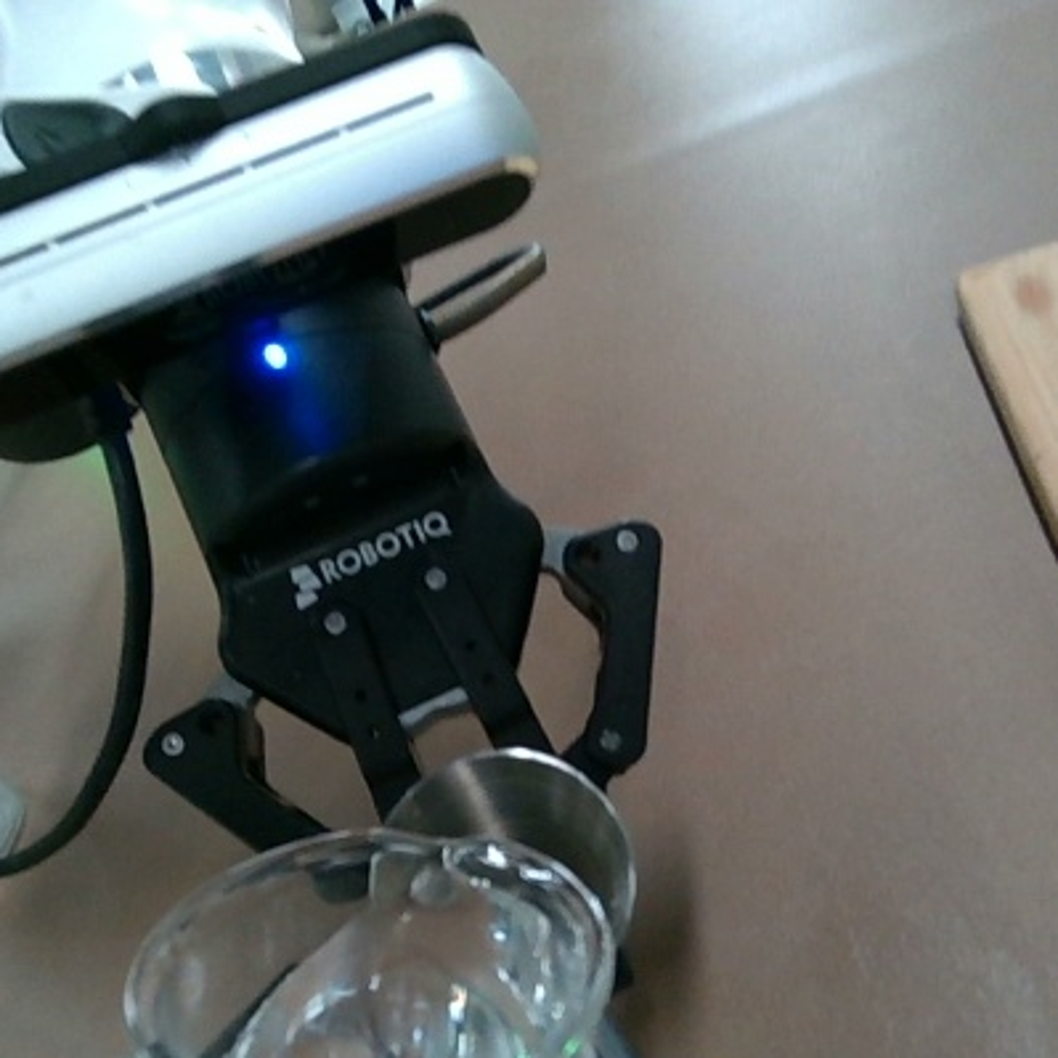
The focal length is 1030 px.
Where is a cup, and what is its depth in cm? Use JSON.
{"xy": [367, 1008], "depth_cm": 12.5}
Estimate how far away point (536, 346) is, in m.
0.57
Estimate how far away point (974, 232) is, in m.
0.47
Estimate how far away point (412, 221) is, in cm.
18.5
